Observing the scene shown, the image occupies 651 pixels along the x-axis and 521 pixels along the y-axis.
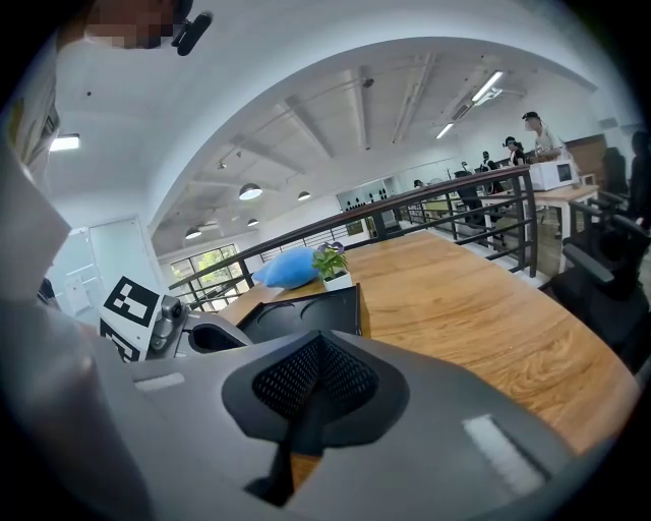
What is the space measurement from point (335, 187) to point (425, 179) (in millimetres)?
3331

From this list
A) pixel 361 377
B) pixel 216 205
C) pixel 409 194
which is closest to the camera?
pixel 361 377

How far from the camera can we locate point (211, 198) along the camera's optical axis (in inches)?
164.23

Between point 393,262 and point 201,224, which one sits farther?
point 201,224

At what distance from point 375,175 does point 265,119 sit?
413.4 cm

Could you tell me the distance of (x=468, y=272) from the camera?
30.0cm

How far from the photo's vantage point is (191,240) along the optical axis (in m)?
4.495

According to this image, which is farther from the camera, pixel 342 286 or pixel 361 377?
pixel 342 286

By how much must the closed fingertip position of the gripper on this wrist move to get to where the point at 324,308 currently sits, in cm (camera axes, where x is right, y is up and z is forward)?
(0.6, -3.8, 15.3)

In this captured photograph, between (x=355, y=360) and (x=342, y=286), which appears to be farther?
(x=342, y=286)

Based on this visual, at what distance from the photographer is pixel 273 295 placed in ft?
1.995

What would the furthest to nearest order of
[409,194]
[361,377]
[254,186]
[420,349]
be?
[254,186], [409,194], [420,349], [361,377]

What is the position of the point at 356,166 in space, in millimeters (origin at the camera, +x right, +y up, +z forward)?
(1145, 3314, 5136)

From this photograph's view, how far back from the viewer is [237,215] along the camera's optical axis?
542.8cm

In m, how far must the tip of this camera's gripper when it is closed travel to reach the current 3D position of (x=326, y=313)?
0.145

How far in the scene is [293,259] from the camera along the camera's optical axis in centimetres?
53.9

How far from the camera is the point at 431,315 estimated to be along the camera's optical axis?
239mm

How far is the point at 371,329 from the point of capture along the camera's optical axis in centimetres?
27.1

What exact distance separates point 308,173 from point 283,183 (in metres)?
1.051

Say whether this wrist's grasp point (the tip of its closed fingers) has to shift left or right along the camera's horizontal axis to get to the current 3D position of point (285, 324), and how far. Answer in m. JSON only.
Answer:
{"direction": "left", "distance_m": 0.063}

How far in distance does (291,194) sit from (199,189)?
317.9 centimetres

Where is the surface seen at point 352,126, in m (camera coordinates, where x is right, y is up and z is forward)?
(0.785, 3.762, 3.653)

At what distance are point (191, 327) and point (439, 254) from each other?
0.635 meters

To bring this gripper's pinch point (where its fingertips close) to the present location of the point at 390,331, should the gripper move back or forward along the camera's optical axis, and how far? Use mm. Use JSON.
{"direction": "forward", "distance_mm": 141}

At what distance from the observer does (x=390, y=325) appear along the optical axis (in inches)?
10.28

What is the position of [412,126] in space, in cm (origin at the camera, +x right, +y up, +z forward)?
(287.8, 429.6, 378.3)

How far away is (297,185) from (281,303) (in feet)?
19.736
